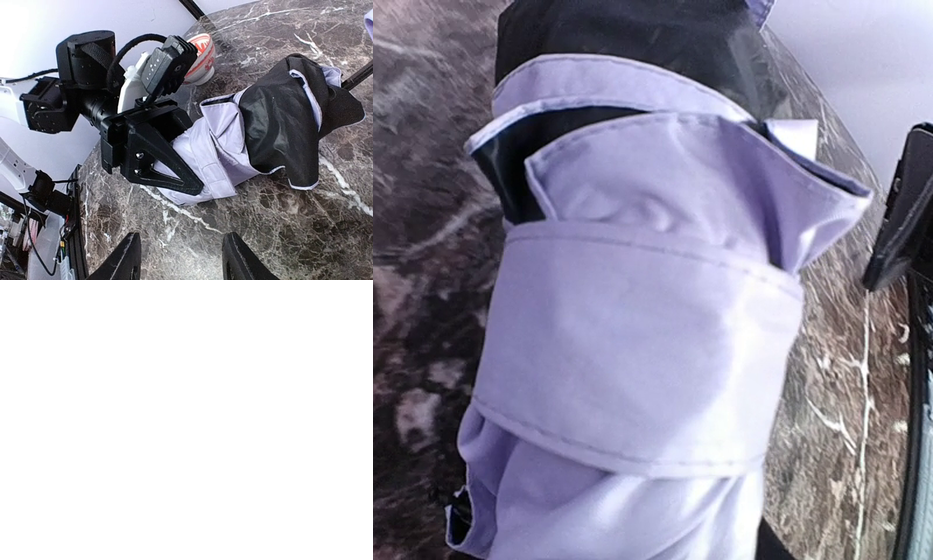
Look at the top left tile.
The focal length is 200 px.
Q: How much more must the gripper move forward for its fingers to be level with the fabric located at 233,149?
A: 0.049 m from the fingertips.
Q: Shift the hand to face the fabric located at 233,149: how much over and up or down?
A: That's 0.033 m right and 0.028 m up.
